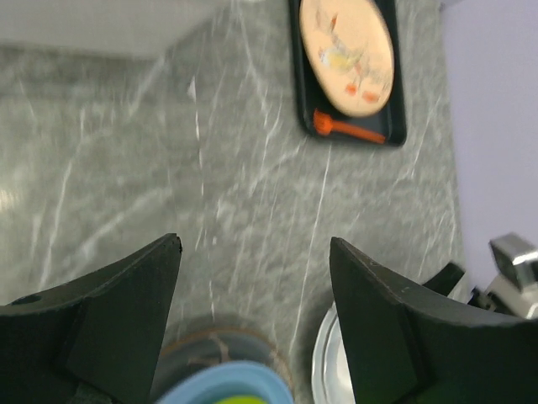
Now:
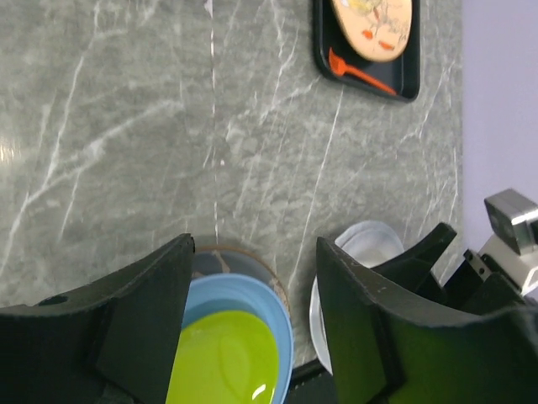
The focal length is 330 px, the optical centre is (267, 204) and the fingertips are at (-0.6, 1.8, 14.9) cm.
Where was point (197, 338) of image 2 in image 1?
out of view
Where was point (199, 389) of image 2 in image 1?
out of view
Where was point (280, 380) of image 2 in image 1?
out of view
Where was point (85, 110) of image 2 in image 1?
[75, 214]
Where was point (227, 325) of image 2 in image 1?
out of view
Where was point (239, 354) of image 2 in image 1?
out of view
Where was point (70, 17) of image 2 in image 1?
[56, 127]
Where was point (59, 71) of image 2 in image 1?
[48, 181]
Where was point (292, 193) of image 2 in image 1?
[287, 257]
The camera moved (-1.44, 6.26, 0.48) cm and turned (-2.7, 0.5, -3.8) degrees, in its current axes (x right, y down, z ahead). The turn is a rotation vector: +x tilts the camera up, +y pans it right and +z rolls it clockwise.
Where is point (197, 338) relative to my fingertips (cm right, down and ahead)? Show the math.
Match in image 1: out of view, so can't triangulate
Depth ≈ 28.3 cm
Right of the camera = (x - centre x) · depth / focal length = (197 - 267) · 28.3 / 330 = -6.0 cm
Down from the camera = (y - centre y) · depth / focal length = (338 - 204) · 28.3 / 330 = 11.5 cm
From the fingertips = (right, down, depth) - fingertips = (-6.0, 11.5, 28.3) - (-0.6, 1.8, 14.9) = (-5.4, 9.7, 13.4) cm
Between the fingers? no
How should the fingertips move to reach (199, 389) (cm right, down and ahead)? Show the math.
Match in image 1: out of view, so can't triangulate
Depth ≈ 29.5 cm
Right of the camera ≈ -6.2 cm
Down from the camera ≈ 16.7 cm
From the fingertips = (right, down, depth) - fingertips = (-6.2, 16.7, 29.5) - (-0.6, 1.8, 14.9) = (-5.6, 14.9, 14.6) cm
Between the fingers? no
